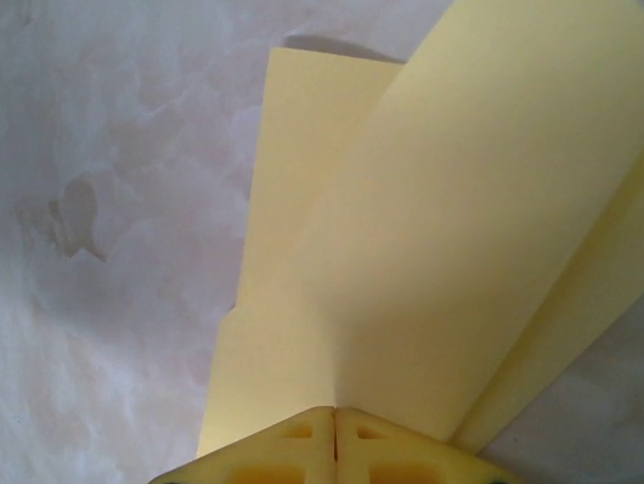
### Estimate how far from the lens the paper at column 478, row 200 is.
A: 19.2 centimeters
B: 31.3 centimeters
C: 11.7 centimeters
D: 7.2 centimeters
D

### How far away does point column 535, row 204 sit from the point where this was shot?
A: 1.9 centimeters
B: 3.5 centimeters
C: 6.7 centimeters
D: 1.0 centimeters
C

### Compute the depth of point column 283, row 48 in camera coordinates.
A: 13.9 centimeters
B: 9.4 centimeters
B

